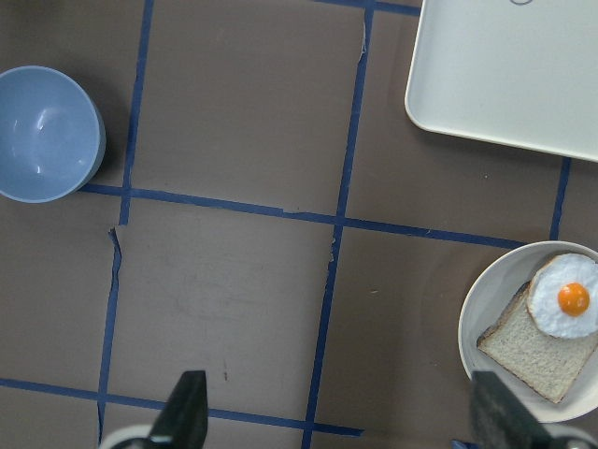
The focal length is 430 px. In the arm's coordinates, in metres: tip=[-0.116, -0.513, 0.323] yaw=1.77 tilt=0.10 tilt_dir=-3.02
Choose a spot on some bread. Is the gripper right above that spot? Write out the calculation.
Bread: pixel (547, 362)
Where the gripper would land: (313, 274)
Offset right in the picture ≈ 0.255 m
Offset up in the picture ≈ -0.100 m
Picture right, in the arm's axes = (cos(yaw), sin(yaw)) = (cos(1.77), sin(1.77)) = (-0.198, 0.980)
Picture up, in the arm's axes = (-sin(yaw), cos(yaw)) = (-0.980, -0.198)
Move = offset right * picture right + offset up * picture up = 0.255 * (-0.198, 0.980) + (-0.100) * (-0.980, -0.198) = (0.048, 0.270) m
Goal = tip + move = (-0.116, -0.513) + (0.048, 0.270) = (-0.068, -0.243) m
Distance to move = sqrt(0.048^2 + 0.270^2) = 0.274 m
Lined up (within 0.02 m)? 0.274 >= 0.02, so no
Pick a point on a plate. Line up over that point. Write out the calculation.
Plate: pixel (497, 284)
Where the gripper would land: (313, 274)
Offset right in the picture ≈ 0.204 m
Offset up in the picture ≈ -0.015 m
Picture right, in the arm's axes = (cos(yaw), sin(yaw)) = (cos(1.77), sin(1.77)) = (-0.198, 0.980)
Picture up, in the arm's axes = (-sin(yaw), cos(yaw)) = (-0.980, -0.198)
Move = offset right * picture right + offset up * picture up = 0.204 * (-0.198, 0.980) + (-0.015) * (-0.980, -0.198) = (-0.026, 0.203) m
Goal = tip + move = (-0.116, -0.513) + (-0.026, 0.203) = (-0.142, -0.310) m
Distance to move = sqrt((-0.026)^2 + 0.203^2) = 0.205 m
Lined up before moving (within 0.02 m)? 0.205 >= 0.02, so no
